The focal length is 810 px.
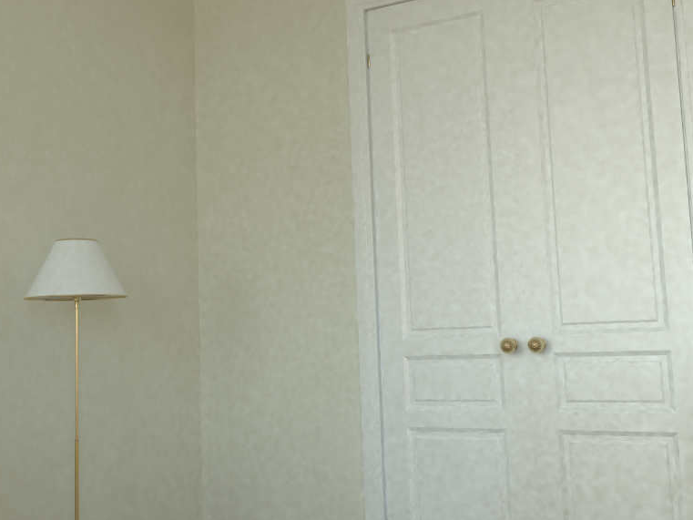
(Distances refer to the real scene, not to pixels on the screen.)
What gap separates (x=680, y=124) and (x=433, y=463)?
5.98 feet

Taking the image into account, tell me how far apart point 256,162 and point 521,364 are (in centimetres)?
172

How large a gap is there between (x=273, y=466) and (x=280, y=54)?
2.10 metres

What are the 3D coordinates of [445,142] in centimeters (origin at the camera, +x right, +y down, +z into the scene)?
(46, -55, 374)

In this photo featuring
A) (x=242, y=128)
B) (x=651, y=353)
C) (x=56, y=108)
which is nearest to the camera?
(x=651, y=353)

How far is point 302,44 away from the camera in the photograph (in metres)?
4.13

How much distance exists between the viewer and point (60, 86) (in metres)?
3.60

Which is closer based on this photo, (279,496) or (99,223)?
(99,223)

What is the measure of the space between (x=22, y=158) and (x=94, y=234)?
19.2 inches

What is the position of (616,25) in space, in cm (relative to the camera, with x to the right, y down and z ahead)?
(116, -100, 339)

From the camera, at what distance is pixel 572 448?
3390 mm

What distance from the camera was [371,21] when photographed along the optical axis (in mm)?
3952

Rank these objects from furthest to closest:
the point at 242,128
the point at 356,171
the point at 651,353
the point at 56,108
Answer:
the point at 242,128 → the point at 356,171 → the point at 56,108 → the point at 651,353

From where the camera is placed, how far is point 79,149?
3676 mm

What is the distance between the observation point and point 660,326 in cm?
325

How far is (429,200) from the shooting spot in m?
3.76

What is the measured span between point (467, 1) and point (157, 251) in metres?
1.94

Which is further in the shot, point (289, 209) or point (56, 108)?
point (289, 209)

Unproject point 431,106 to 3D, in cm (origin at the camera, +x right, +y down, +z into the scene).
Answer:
(40, -73, 378)

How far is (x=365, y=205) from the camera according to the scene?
3.88 m

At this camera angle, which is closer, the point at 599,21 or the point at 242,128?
the point at 599,21

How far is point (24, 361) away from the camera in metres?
3.34

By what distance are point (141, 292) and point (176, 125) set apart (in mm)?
930
